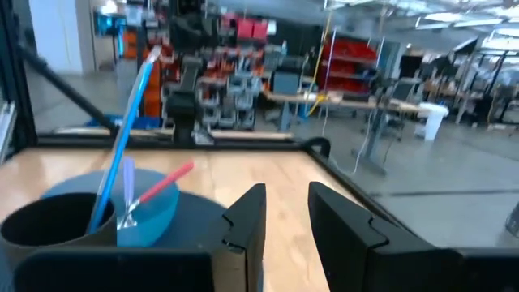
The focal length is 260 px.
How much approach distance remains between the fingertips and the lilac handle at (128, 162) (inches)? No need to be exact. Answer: Approximately 12in.
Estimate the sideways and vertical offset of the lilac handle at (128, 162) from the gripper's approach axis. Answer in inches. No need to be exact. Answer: Left by 9in and down by 5in.
